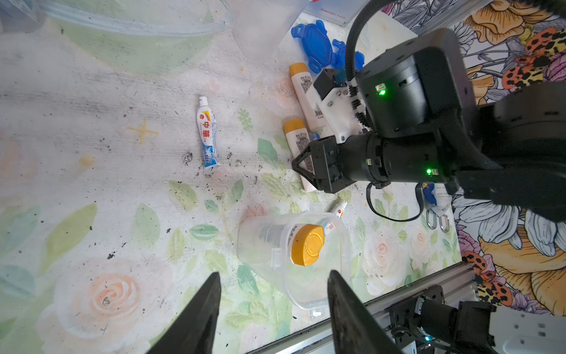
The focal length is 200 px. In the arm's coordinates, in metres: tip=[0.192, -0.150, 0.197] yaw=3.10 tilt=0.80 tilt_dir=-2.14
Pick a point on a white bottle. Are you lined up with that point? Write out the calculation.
White bottle: at (301, 79)
Spot straight below the gripper: (210, 239)
Gap right in the picture ≈ 0.143 m
Gap up in the picture ≈ 0.255 m
Picture right, in the arm's axes = (cos(yaw), sin(yaw)) = (cos(3.10), sin(3.10)) = (-0.999, 0.042)
Picture up, in the arm's axes = (-sin(yaw), cos(yaw)) = (-0.042, -0.999)
Move = gap right · picture right + gap up · picture up = 0.143 · (-0.999, 0.042) + 0.255 · (-0.042, -0.999) = (-0.154, -0.249) m
Goal = tip + move = (0.192, -0.150) + (-0.154, -0.249) = (0.038, -0.399) m
Length of the move = √((-0.154)² + (-0.249)²) = 0.293 m
Lined up (within 0.02 m)? 0.293 ≥ 0.02, so no
